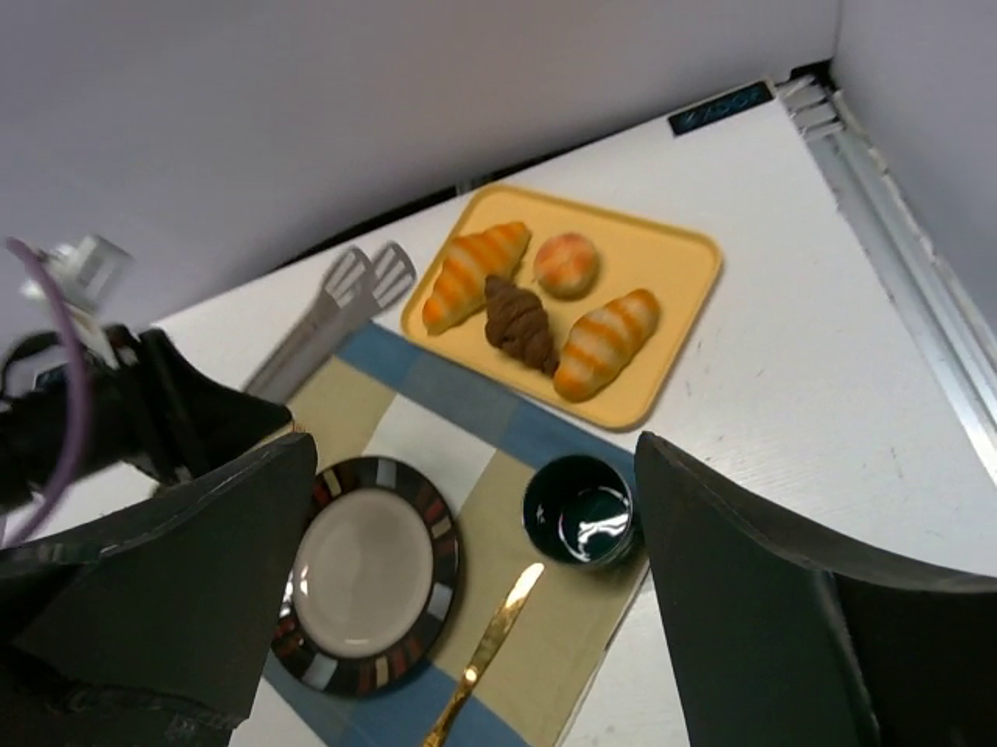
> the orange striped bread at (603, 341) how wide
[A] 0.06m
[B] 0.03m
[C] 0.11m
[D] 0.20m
[A]
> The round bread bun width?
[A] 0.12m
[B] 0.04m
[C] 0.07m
[C]
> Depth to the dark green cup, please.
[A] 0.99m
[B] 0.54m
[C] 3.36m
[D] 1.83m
[B]
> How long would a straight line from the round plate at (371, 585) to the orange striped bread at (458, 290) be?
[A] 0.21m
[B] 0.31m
[B]
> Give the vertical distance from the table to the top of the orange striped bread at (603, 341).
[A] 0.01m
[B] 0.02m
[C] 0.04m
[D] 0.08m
[C]
